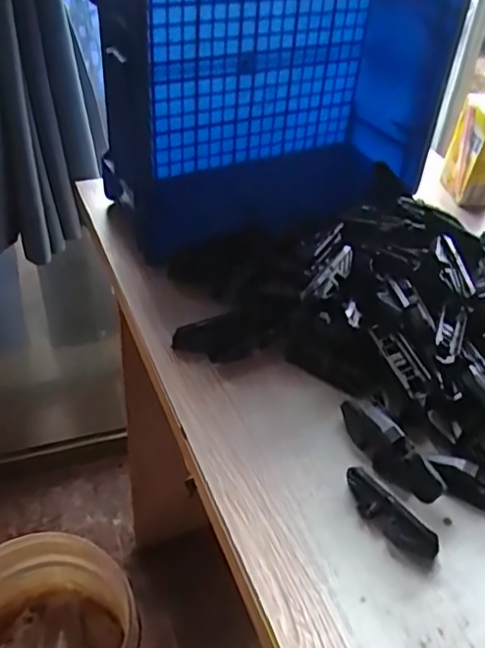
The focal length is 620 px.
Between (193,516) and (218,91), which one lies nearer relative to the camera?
(218,91)

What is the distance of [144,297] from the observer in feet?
1.811

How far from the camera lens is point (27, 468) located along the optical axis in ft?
4.201

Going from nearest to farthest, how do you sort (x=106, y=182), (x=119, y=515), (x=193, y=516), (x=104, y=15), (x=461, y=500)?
1. (x=461, y=500)
2. (x=104, y=15)
3. (x=106, y=182)
4. (x=193, y=516)
5. (x=119, y=515)

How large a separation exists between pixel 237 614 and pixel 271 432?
2.327 feet

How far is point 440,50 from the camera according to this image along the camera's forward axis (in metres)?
0.607

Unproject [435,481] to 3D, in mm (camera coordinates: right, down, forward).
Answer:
(126, 103, 405)

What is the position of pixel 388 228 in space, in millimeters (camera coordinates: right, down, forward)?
(139, -91, 580)

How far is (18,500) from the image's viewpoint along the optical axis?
119.9cm

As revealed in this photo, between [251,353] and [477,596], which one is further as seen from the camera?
[251,353]

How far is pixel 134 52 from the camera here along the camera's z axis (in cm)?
48.0

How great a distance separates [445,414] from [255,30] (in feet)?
1.429

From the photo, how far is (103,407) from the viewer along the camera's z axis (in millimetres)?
1426

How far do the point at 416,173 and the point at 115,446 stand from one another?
0.877m

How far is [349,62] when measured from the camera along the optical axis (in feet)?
2.331

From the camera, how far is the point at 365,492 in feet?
1.344

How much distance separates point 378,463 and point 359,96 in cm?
48.4

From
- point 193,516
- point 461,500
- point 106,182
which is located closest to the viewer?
point 461,500

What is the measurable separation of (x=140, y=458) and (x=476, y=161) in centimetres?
69.6

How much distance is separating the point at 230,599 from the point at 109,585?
23.5 cm

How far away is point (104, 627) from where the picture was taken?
40.81 inches

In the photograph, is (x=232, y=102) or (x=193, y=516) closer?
(x=232, y=102)

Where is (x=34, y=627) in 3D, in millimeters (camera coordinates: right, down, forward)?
(-336, 490, 1022)
